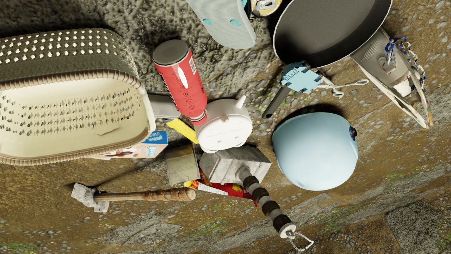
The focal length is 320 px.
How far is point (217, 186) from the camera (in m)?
0.842
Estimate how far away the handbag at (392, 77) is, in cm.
62.2
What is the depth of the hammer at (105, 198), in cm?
81.2
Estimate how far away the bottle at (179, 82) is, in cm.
57.1
